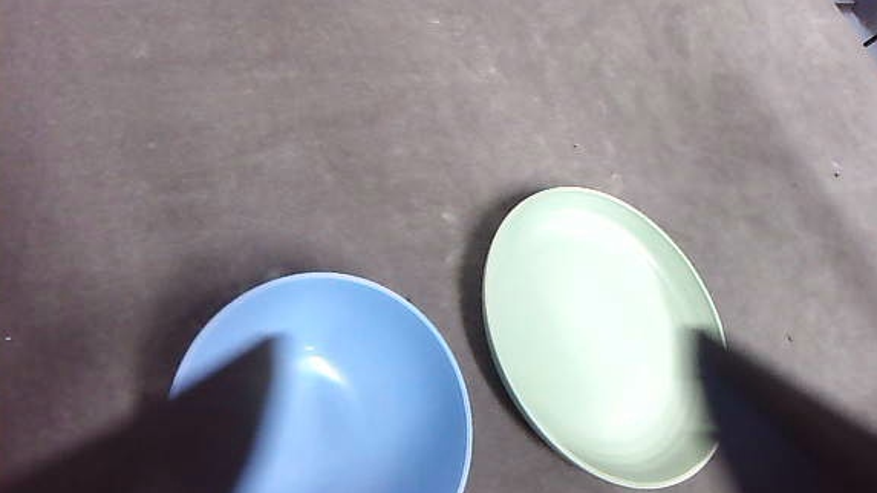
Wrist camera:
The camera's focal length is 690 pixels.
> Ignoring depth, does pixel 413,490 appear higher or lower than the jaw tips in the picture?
Lower.
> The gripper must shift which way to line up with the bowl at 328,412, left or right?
Left.
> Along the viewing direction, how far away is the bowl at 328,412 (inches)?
13.8 inches.
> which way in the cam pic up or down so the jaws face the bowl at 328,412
Down.
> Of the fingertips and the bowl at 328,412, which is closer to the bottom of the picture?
The bowl at 328,412.
